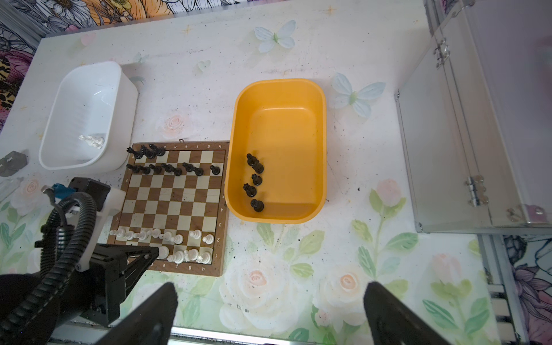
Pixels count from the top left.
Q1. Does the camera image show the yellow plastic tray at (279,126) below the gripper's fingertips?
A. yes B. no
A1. B. no

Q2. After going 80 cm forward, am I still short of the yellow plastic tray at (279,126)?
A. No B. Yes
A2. A. No

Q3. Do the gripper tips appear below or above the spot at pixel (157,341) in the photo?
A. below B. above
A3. B. above

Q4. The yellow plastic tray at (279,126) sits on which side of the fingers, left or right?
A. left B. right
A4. B. right

